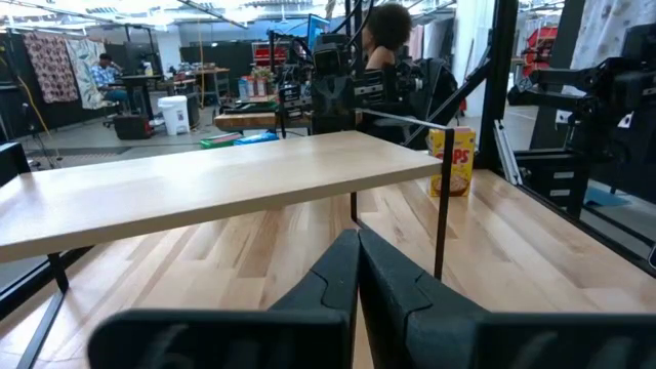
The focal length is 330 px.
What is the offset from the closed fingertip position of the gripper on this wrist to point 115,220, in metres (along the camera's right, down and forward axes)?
(-0.163, 0.005, 0.125)

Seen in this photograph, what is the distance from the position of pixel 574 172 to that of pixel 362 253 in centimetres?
90.0

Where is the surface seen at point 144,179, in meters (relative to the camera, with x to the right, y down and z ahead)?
(-0.180, -0.007, 0.320)

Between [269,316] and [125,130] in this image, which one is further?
[125,130]

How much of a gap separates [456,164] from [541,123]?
135.40 inches

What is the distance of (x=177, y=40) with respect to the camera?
4.496 meters

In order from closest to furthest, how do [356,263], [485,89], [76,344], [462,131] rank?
1. [356,263]
2. [76,344]
3. [462,131]
4. [485,89]

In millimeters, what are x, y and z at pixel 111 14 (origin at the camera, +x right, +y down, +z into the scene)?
(-2840, -2236, 4257)

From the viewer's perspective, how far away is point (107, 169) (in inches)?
13.91

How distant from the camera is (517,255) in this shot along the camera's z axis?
0.434 metres

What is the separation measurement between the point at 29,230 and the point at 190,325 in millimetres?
270

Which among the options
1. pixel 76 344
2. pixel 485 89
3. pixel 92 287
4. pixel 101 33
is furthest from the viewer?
pixel 101 33

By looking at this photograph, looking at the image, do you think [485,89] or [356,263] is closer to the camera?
[356,263]

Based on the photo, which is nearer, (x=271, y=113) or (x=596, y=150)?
(x=596, y=150)

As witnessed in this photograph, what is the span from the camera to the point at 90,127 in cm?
518.5

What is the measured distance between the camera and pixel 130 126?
14.704ft

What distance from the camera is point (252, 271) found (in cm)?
42.5

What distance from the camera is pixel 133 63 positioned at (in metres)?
4.292

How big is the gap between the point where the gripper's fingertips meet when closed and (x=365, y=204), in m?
0.501

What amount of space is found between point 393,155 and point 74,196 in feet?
1.000

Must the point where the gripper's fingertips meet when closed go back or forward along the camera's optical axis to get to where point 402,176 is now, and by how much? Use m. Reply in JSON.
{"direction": "forward", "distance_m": 0.209}

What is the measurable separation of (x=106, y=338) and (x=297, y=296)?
0.108 ft

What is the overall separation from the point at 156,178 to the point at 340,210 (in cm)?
32.9

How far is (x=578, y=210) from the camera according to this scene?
2.648 feet

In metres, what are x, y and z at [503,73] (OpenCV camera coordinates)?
(0.362, -0.238, 0.688)

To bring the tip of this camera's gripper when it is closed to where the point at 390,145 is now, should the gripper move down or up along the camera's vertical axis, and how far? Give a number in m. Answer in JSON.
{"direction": "up", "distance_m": 0.072}

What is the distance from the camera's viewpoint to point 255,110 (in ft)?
6.245
